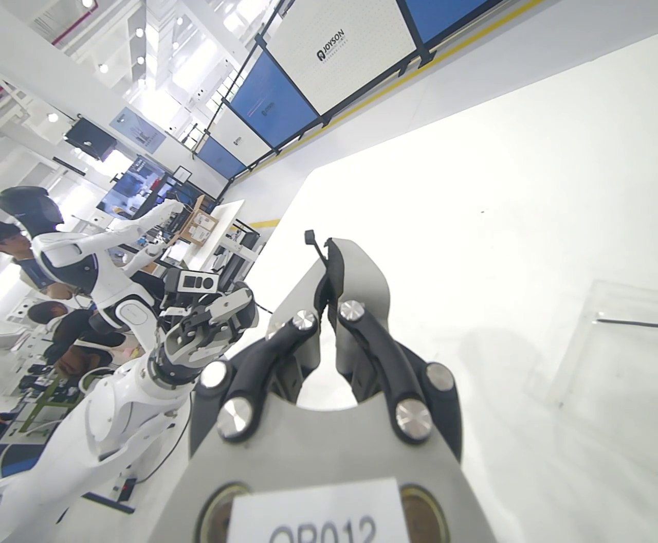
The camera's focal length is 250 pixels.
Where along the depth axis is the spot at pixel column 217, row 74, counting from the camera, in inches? 173.0 inches
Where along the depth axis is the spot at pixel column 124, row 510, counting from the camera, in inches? 67.3 inches
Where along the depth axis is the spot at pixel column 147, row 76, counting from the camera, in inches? 165.2 inches
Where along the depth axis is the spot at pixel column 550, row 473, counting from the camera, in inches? 6.0 inches
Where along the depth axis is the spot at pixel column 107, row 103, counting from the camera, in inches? 146.7 inches
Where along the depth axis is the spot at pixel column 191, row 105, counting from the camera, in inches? 176.0 inches
